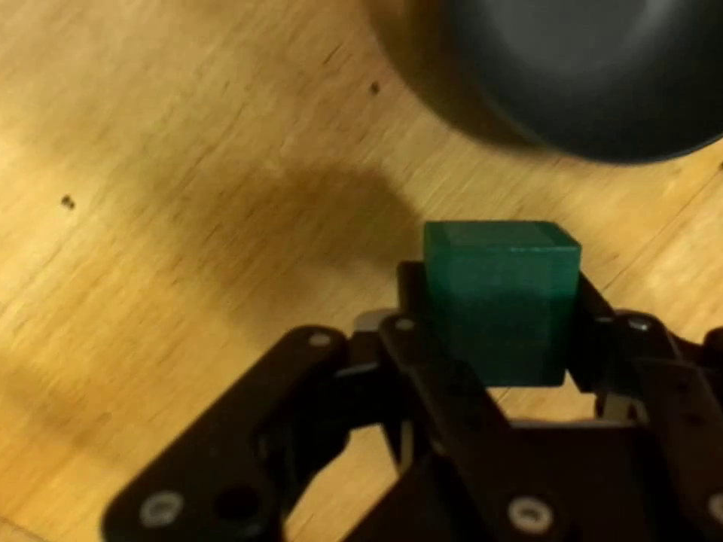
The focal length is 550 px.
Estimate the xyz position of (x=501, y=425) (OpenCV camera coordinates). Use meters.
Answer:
(0.022, 0.024, 0.086)

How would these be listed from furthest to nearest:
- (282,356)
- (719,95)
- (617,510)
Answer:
(719,95) > (282,356) > (617,510)

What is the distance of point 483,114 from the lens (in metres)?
0.238

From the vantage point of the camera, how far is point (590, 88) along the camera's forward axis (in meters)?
0.223

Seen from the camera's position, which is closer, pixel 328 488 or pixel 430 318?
pixel 430 318

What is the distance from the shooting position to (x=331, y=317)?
250mm

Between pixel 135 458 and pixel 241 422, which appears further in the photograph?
pixel 135 458

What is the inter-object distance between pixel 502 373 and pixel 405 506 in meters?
0.073

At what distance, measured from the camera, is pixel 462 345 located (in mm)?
143

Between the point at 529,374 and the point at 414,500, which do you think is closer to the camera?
the point at 414,500

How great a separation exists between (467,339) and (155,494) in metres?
0.086

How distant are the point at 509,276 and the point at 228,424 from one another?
78 mm

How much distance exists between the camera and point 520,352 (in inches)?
5.65

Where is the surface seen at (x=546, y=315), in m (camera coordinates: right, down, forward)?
(0.048, 0.011, 0.141)

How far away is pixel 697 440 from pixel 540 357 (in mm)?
63

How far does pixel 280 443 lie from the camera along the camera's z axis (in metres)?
0.096

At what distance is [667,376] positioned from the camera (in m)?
0.098

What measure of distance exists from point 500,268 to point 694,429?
0.062m

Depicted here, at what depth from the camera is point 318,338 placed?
11.6 centimetres

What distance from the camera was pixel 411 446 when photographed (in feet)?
0.337

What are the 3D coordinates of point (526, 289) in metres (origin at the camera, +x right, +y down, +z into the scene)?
(0.042, 0.005, 0.139)

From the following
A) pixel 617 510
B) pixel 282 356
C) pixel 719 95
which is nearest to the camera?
pixel 617 510
